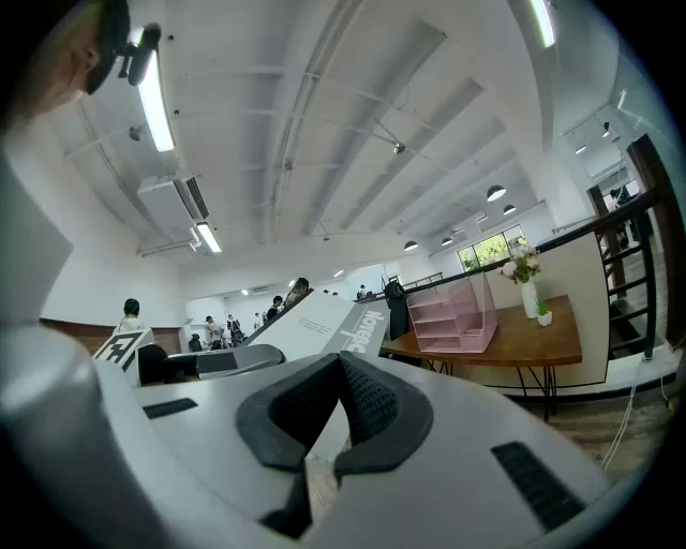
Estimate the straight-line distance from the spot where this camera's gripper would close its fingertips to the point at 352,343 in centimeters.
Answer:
7.5

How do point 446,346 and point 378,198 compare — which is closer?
point 446,346

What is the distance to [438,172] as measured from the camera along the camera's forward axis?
12.209 feet

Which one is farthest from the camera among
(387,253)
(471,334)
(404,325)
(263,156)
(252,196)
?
(387,253)

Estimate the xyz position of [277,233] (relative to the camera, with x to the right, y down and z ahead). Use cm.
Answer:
(-193.4, -114.2, 460.5)

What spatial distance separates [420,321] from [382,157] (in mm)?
3643

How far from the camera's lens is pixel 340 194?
4.06m

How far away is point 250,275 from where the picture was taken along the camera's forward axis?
460.8 cm

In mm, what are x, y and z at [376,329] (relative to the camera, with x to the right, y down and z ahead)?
(43, 72, 190)

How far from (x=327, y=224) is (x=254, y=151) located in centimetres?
352.2

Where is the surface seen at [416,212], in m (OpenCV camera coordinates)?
(2.712, -2.116, 5.370)

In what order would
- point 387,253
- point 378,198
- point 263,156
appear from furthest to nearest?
point 387,253
point 378,198
point 263,156

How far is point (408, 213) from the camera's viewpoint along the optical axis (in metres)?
5.36

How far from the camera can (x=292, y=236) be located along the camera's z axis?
17.272ft

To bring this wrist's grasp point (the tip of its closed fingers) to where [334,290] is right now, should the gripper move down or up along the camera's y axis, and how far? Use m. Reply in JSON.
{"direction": "down", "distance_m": 0.652}

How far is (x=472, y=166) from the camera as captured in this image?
3.27 metres

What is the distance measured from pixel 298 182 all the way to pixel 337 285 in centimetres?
386.6

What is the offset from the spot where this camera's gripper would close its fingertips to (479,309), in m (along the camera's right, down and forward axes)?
(0.764, 0.156, 0.611)

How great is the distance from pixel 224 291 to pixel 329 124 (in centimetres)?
495.0

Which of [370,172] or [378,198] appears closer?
[370,172]

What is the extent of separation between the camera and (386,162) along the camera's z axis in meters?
3.25

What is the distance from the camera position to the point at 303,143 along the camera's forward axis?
2.24m

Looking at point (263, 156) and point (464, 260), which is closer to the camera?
point (263, 156)

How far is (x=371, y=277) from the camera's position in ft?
20.35

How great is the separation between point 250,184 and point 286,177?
2.486 ft

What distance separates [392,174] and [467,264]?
4824 mm

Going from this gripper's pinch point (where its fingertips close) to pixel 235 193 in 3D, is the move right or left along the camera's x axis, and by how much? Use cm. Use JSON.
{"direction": "left", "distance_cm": 209.8}
